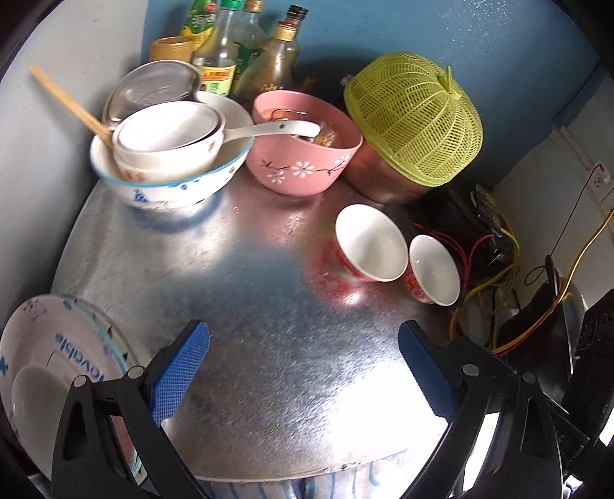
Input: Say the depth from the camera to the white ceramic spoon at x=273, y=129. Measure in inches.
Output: 8.4 inches
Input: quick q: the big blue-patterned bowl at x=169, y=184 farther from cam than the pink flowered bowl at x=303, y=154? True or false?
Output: false
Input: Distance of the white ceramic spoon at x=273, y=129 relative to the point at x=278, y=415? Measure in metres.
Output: 0.286 metres
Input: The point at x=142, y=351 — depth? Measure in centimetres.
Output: 17.4 centimetres
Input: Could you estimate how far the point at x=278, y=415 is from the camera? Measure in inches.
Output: 7.6 inches
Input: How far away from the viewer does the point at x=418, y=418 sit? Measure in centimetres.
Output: 23.6 centimetres
